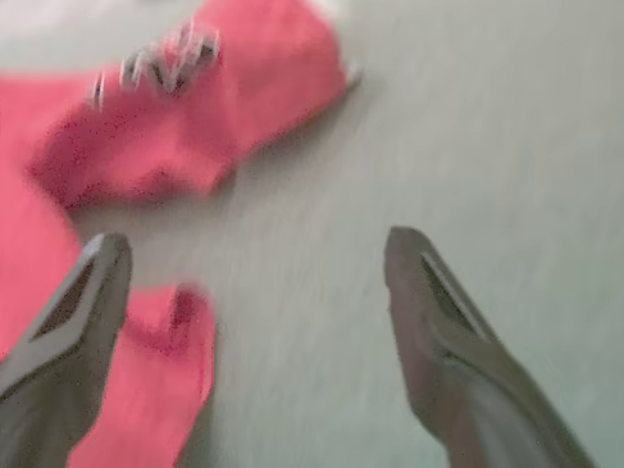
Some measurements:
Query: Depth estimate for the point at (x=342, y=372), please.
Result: Looks like 19.9 cm.
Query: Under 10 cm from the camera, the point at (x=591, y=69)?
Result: nope
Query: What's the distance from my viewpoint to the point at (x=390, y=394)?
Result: I'd say 19.2 cm.
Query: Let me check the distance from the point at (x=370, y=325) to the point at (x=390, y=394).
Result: Roughly 2.4 cm in a straight line.
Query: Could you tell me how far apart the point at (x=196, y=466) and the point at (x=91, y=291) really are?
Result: The distance is about 11.5 cm.
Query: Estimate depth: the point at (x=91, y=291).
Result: I'd say 9.4 cm.
